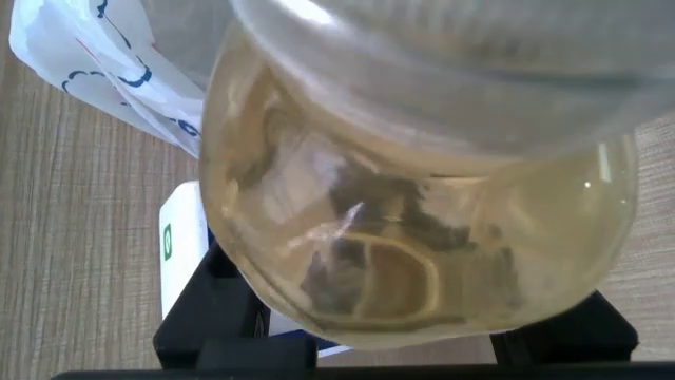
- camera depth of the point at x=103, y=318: 16.7 cm
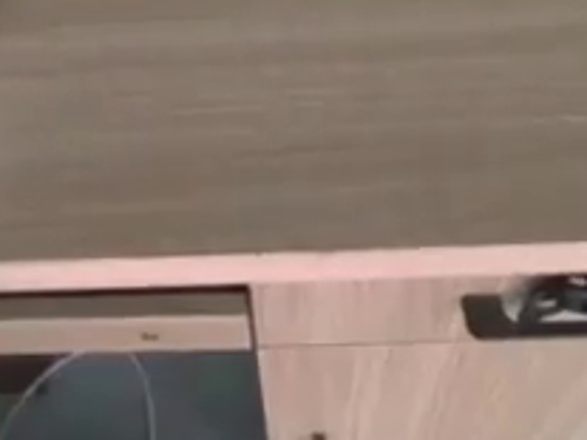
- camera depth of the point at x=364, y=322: 51.7 cm
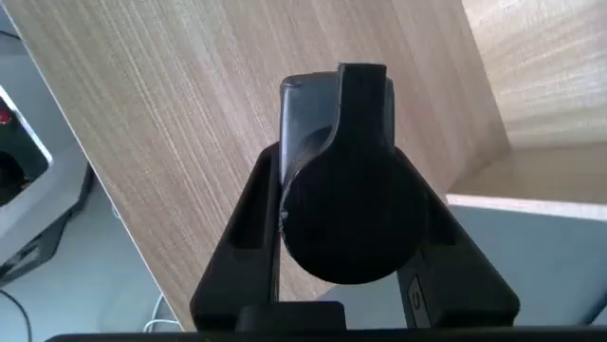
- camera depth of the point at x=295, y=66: 32.1 cm
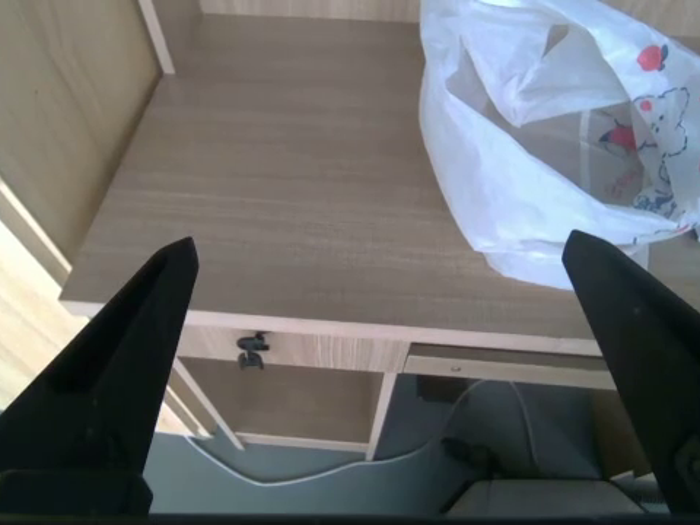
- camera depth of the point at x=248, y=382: 96.5 cm
